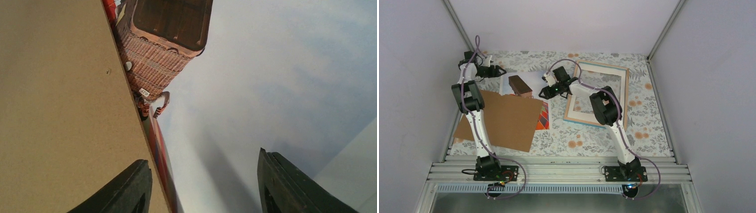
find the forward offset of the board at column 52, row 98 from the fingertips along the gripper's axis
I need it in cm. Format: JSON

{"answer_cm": 10.0}

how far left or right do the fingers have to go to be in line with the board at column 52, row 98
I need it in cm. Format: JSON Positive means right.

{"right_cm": -14.1}

